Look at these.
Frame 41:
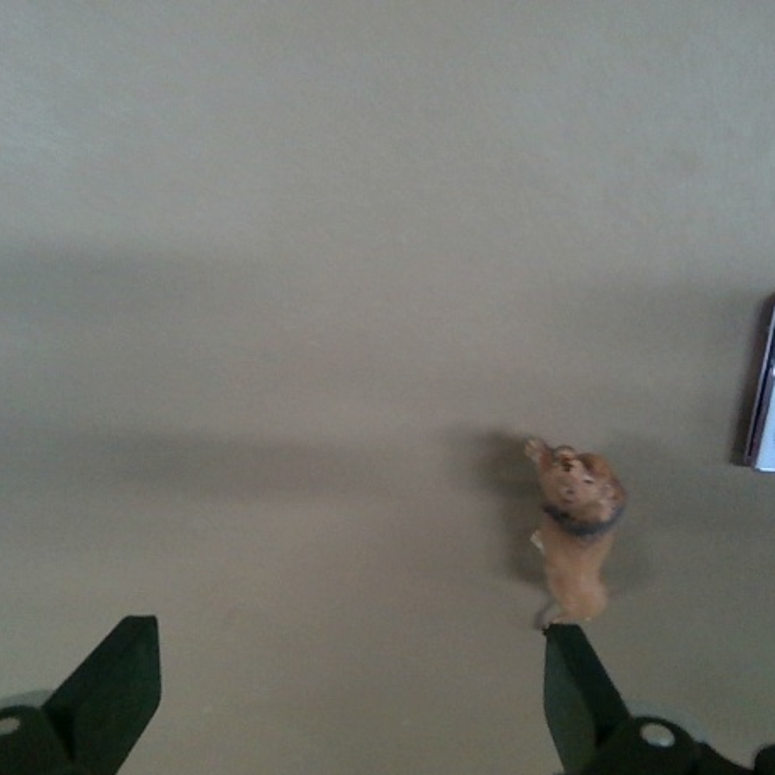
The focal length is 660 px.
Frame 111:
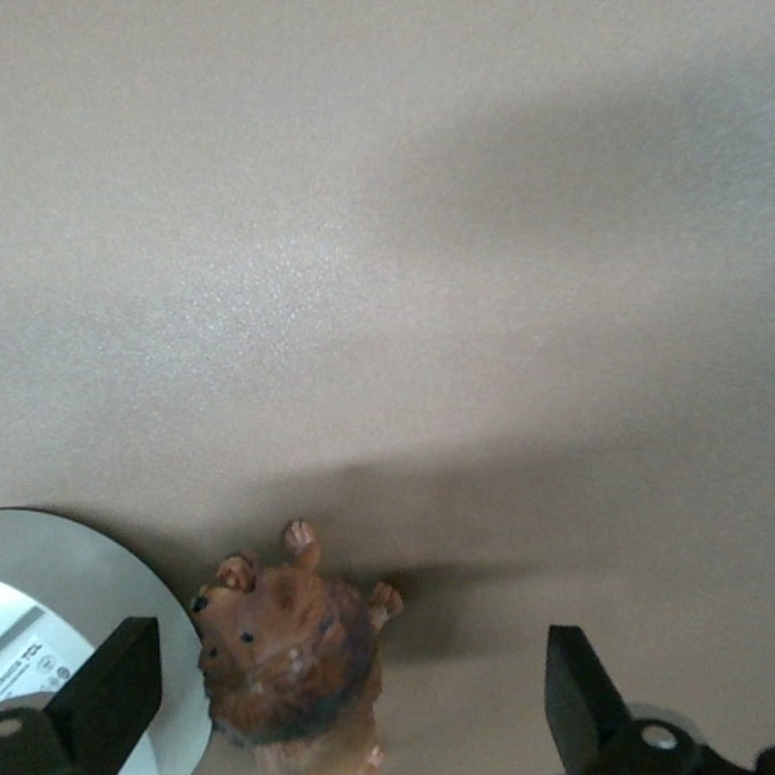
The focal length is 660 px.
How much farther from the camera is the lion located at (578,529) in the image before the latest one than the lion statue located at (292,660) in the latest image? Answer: 15.1 cm.
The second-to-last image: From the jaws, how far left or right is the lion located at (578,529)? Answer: 8.8 cm to the right.
